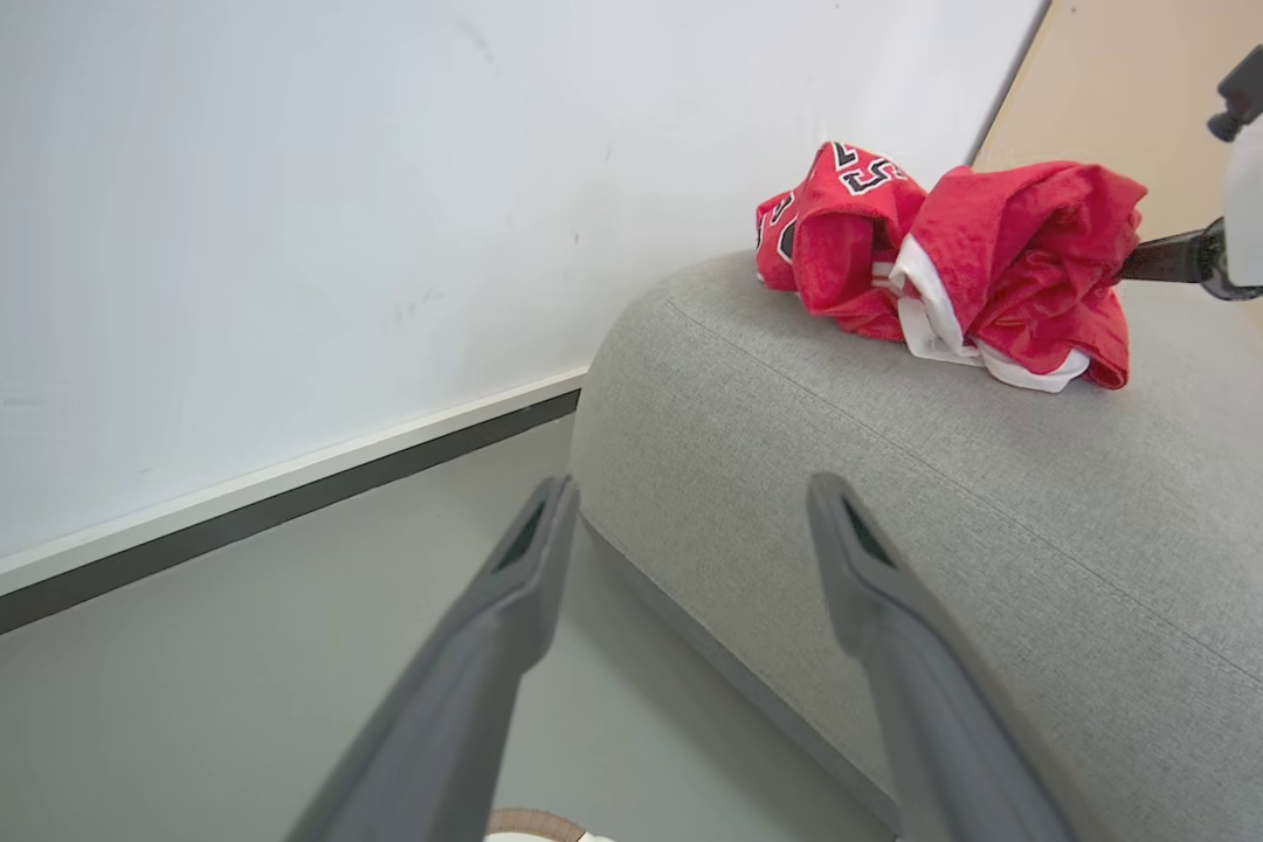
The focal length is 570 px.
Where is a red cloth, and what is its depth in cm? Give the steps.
Pixel: (1028, 237)
Edge pixels: (758, 243), (1115, 277)
Size in the image = sqrt((1115 - 758)^2 + (277 - 243)^2) = 359 px
True size: about 22.1 cm
Distance from the camera = focal length * true size / size in the image = 570 * 22.1 / 359 = 35.1 cm
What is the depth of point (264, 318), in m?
0.45
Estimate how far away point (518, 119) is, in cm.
51.4
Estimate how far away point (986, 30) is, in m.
1.10
